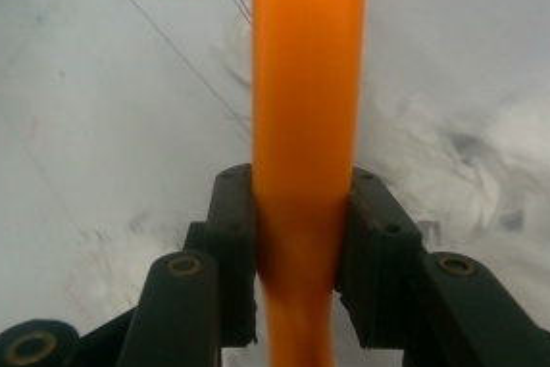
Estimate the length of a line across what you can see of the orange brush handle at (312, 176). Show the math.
Actual span ≈ 2.0 cm
Opposite edges: (254, 176), (349, 176)
Span in pixels = 349 − 254 = 95 px
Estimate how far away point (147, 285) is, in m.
0.067
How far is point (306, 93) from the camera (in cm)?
8.2
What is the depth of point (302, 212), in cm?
8.8
